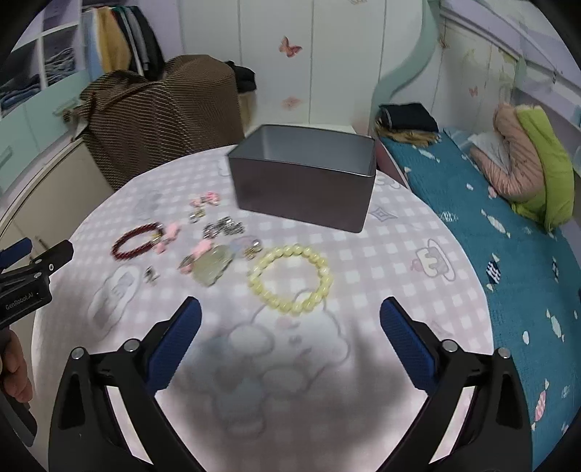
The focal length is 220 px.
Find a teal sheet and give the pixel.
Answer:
(508, 235)

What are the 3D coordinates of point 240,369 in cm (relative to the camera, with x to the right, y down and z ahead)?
(-3.6, 9.6, 13.8)

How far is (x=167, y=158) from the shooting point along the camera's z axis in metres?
0.603

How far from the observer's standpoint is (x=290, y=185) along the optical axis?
0.675 feet

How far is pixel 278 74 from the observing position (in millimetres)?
1037

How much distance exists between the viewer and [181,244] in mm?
220

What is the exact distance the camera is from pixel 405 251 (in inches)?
8.05

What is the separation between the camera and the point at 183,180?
30.6 cm

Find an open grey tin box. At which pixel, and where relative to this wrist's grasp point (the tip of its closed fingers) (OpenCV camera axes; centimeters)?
(305, 181), offset (1.3, -8.5, 6.7)

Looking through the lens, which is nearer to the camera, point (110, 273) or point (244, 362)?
point (244, 362)

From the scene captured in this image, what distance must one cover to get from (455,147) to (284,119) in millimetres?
1097

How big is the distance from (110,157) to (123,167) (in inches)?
3.11

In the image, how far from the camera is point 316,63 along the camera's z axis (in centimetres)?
97.4

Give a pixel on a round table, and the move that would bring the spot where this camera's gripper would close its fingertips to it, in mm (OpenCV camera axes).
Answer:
(399, 254), offset (107, -19, 73)

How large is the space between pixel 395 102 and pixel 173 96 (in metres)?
1.204

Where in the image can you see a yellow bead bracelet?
(290, 279)

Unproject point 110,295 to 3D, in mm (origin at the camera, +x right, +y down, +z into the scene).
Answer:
(-191, 62, 175)

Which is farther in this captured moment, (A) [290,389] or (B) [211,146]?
(B) [211,146]

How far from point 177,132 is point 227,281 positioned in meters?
0.578

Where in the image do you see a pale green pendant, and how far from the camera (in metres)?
(212, 266), 0.194 metres

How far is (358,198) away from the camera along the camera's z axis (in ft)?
0.626

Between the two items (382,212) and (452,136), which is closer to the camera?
(382,212)
